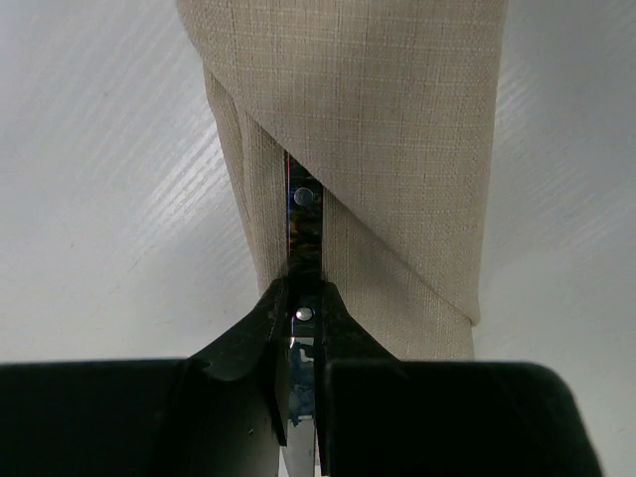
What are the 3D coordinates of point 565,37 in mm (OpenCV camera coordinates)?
(76, -64, 119)

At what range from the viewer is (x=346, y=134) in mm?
119

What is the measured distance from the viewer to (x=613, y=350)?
7.03 inches

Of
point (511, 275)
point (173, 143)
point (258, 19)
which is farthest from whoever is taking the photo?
point (511, 275)

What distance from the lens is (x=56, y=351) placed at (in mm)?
196

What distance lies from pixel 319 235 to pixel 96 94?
92mm

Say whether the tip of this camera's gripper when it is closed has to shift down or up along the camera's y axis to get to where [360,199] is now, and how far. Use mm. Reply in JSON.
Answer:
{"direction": "up", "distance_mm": 31}

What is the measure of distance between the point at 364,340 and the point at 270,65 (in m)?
0.083

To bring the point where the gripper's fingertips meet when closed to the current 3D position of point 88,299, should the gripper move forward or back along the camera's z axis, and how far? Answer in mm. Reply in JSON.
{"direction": "forward", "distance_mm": 30}

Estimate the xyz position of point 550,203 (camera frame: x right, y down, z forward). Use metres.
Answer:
(0.086, -0.015, 0.145)

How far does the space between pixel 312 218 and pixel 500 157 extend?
70 mm

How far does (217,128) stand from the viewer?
13.6 cm

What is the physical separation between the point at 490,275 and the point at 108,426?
0.158 metres

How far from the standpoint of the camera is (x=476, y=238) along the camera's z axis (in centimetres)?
13.7

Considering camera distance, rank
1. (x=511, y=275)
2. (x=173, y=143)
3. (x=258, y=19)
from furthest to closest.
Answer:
(x=511, y=275) > (x=173, y=143) > (x=258, y=19)

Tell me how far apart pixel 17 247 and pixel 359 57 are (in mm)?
163

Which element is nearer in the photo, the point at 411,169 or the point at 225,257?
the point at 411,169

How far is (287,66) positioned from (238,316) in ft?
0.368

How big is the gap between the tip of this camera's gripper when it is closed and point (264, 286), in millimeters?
17

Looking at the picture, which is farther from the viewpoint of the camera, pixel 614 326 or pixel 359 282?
pixel 614 326

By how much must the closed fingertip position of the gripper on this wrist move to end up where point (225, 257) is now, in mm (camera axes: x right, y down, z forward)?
(-35, -10, 15)

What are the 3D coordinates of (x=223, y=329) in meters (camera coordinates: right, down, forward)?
(-0.046, 0.040, 0.184)

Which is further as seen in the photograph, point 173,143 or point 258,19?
point 173,143

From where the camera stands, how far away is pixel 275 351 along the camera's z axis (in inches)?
3.18

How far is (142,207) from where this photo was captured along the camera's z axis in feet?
0.506

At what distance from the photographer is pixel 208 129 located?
13.8 centimetres

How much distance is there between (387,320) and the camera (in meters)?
0.155
